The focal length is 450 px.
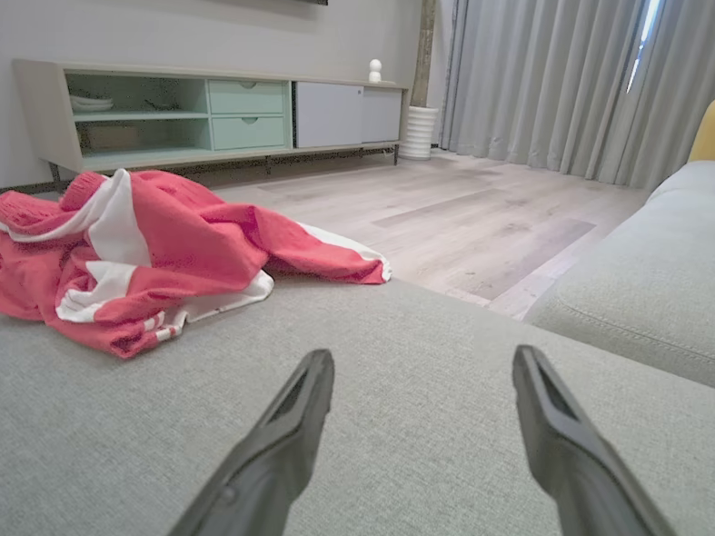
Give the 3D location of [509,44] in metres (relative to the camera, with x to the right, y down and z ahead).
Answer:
(1.177, -1.727, 3.549)

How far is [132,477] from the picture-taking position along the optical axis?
8.66 inches

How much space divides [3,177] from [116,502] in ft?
7.255

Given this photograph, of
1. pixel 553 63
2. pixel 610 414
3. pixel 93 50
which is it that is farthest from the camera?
pixel 553 63

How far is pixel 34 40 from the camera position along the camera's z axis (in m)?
1.907

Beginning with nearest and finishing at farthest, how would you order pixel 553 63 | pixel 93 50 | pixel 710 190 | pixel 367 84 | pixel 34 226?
1. pixel 34 226
2. pixel 710 190
3. pixel 93 50
4. pixel 367 84
5. pixel 553 63

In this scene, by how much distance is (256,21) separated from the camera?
2.545 metres

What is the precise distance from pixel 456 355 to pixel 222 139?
210.6 centimetres

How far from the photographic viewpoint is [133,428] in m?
0.250

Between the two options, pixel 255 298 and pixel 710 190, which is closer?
pixel 255 298

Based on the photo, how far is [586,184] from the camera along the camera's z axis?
10.142 ft

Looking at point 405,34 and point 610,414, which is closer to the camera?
point 610,414

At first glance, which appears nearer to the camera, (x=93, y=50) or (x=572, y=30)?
(x=93, y=50)

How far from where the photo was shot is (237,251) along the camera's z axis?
0.370 meters

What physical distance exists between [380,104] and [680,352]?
2690 millimetres

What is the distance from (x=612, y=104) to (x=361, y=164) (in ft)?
6.120

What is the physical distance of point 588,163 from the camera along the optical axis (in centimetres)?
333.0

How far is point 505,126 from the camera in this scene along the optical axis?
370.4 centimetres

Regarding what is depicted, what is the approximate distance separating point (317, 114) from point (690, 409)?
97.24 inches

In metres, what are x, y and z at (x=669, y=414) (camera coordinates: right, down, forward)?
(0.208, 0.097, 0.264)

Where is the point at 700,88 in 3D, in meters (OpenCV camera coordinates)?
(2.236, -1.193, 2.784)

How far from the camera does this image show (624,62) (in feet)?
10.021

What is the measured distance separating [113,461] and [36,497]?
0.110 ft
